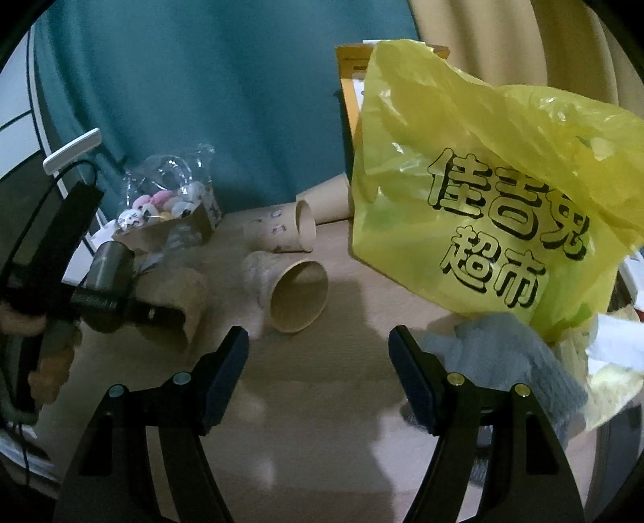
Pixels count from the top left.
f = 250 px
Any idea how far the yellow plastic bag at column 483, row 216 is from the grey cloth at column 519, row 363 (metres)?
0.130 m
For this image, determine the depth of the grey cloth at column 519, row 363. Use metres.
0.111 m
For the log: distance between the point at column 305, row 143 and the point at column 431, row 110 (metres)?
0.265 m
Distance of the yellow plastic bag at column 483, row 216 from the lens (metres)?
0.184 m
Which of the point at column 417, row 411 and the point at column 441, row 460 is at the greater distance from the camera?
the point at column 417, row 411
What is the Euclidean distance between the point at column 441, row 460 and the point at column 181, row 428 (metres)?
0.069 m
